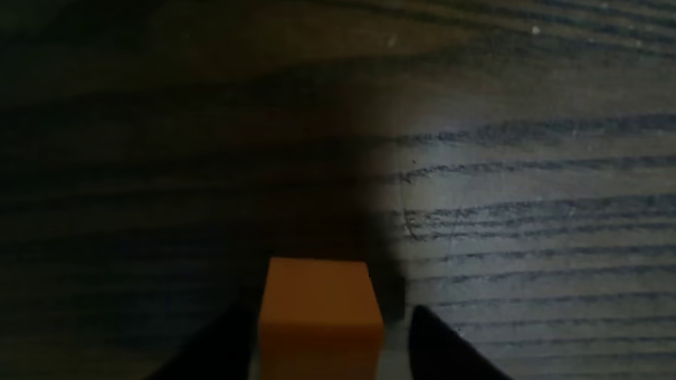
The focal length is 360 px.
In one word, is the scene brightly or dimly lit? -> Dimly
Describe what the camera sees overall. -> An orange block sits at the bottom of the view between two dark, blurry gripper fingers. Beneath it is a dark surface with streaky wood grain, brighter on the right and in shadow on the left.
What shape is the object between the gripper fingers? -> Block-like, with flat faces
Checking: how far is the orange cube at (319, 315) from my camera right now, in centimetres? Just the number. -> 7.5
